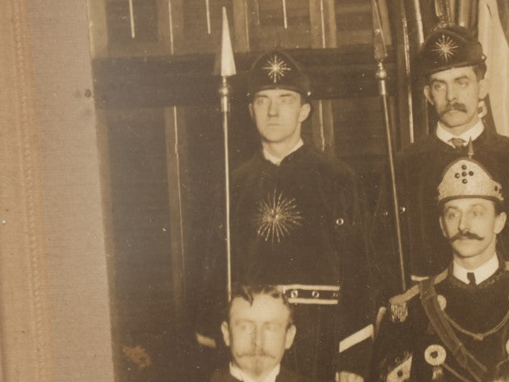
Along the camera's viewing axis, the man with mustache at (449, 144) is 3.8 m out.
